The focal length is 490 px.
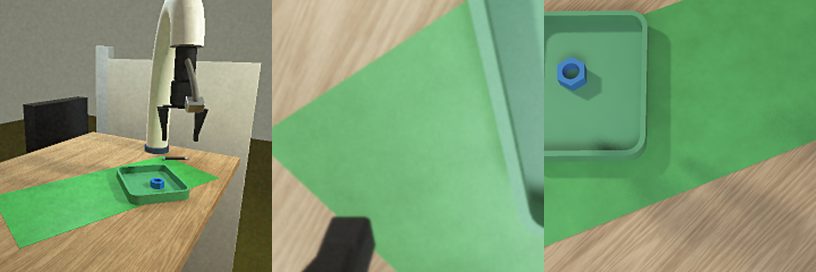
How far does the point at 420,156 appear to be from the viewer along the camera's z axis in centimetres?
27.2

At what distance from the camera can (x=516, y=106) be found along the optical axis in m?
0.24

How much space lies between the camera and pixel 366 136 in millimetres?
270

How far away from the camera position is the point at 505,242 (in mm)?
298

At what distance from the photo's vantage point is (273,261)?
13.33 inches
